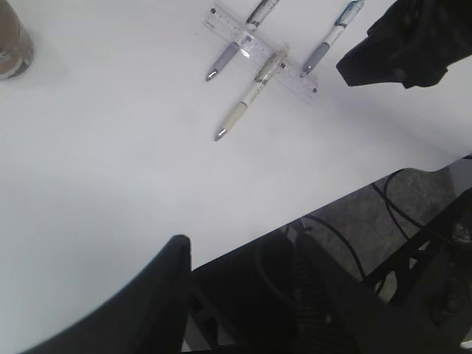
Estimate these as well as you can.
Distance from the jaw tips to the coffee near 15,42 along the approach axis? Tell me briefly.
8.6 inches along the approach axis.
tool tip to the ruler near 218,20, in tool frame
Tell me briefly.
Looks like 1.0 inches to the left, 3.1 inches up and 13.8 inches forward.
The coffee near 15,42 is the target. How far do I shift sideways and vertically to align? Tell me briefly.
The move is 7.4 inches to the left and 2.3 inches up.
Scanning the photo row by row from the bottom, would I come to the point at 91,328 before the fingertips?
Yes.
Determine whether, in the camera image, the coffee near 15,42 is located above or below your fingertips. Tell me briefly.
In the camera image, the coffee near 15,42 is above the fingertips.
